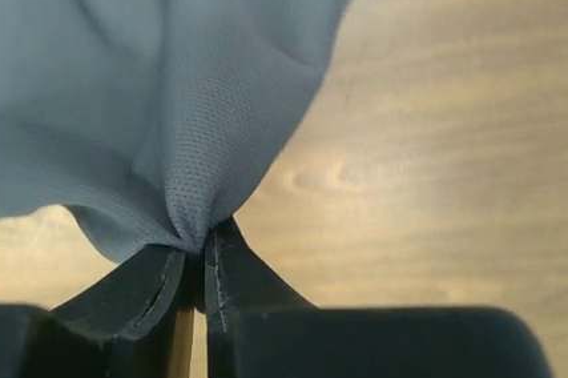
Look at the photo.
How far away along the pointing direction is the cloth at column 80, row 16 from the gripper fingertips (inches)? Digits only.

5.5

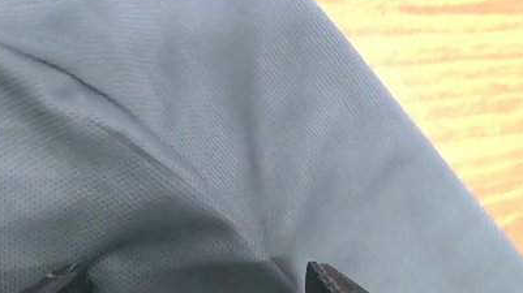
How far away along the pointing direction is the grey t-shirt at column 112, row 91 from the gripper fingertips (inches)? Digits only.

1.6

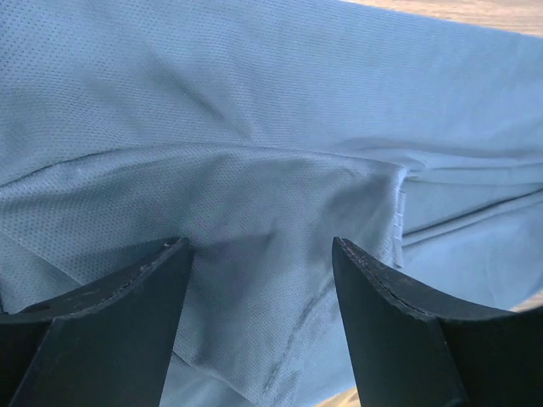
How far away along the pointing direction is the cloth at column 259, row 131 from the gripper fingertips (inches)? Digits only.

1.8

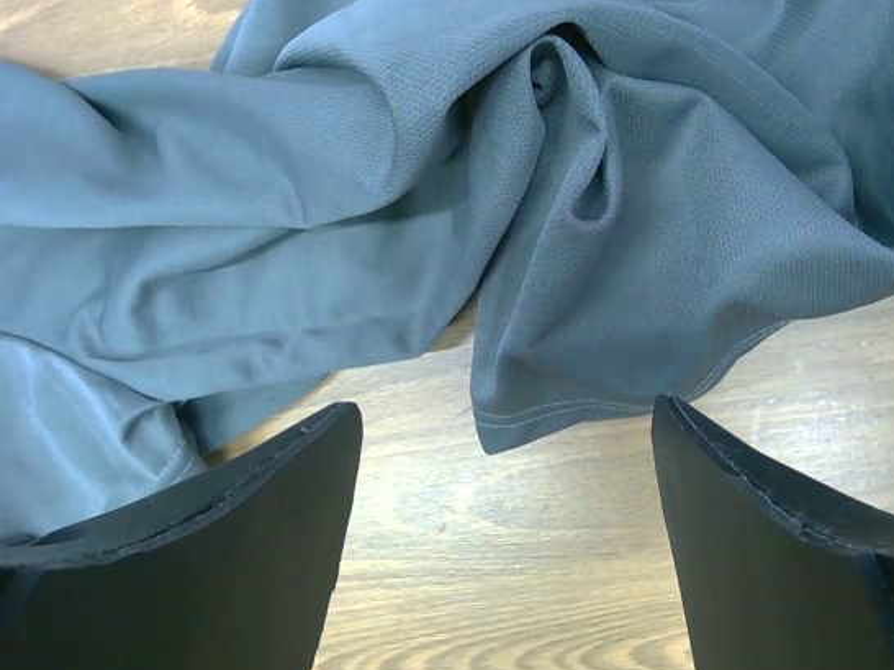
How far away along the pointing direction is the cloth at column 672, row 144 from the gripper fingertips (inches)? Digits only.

2.8

